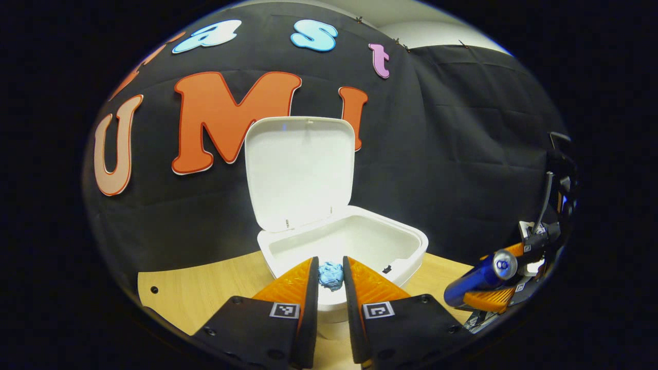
The scene depth at the surface at (400,277) is 15.7 cm.
The direct distance between the surface at (400,277) and the surface at (349,121) works out to 57.9 cm.
The surface at (324,218) lies at roughly 29.9 cm from the camera.
